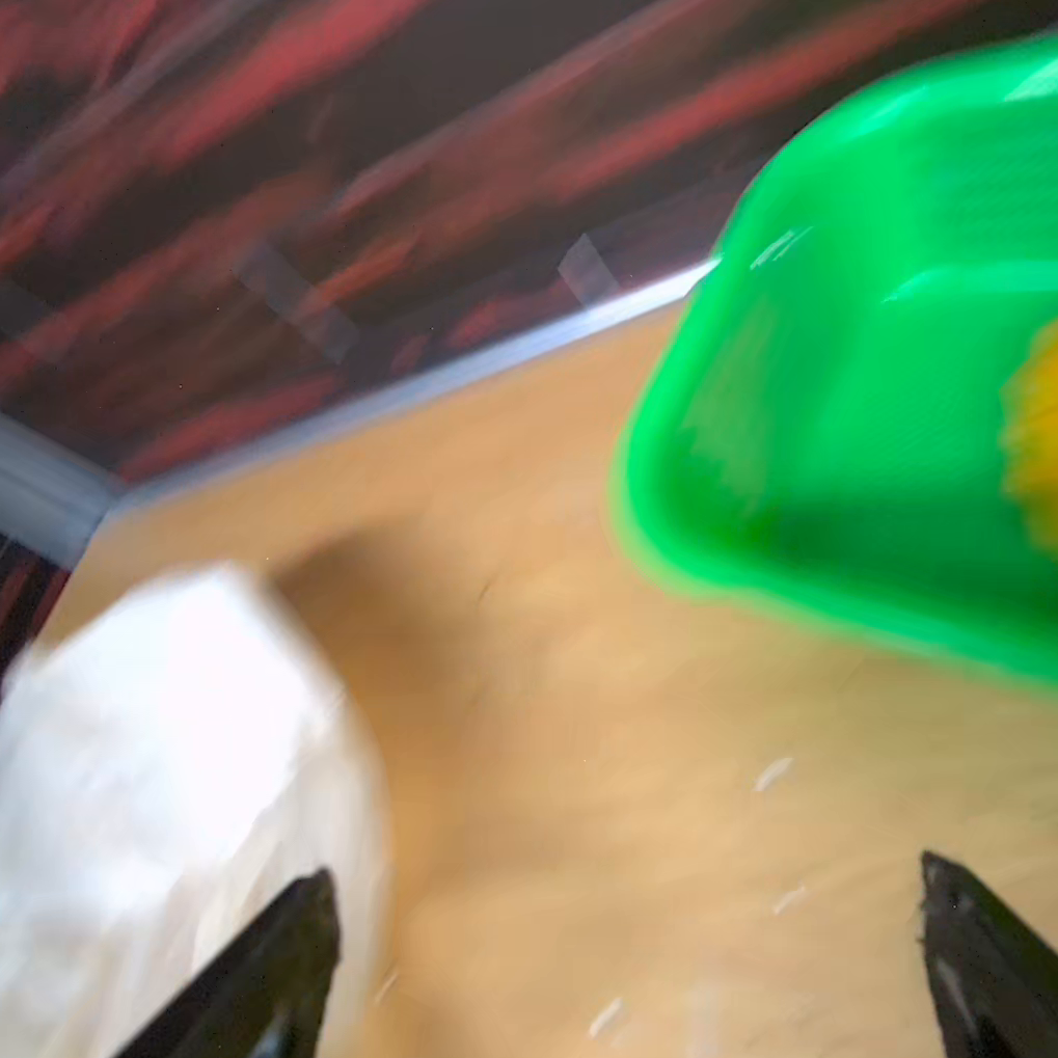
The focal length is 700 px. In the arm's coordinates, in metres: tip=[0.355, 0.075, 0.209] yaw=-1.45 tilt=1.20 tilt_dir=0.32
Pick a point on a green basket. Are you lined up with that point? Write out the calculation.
Green basket: pixel (996, 177)
Going straight down, the gripper lands at: (898, 1041)
Error right in the picture ≈ 0.129 m
Error up in the picture ≈ 0.308 m
Picture right, in the arm's axes = (cos(yaw), sin(yaw)) = (cos(-1.45), sin(-1.45)) = (0.121, -0.993)
Picture up, in the arm's axes = (-sin(yaw), cos(yaw)) = (0.993, 0.121)
Move = error right × picture right + error up × picture up = 0.129 × (0.121, -0.993) + 0.308 × (0.993, 0.121) = (0.321, -0.091) m
Target = tip + move = (0.355, 0.075) + (0.321, -0.091) = (0.676, -0.016) m
Distance to move = √(0.321² + (-0.091)²) = 0.334 m
Lined up (within 0.02 m)? 0.334 ≥ 0.02, so no
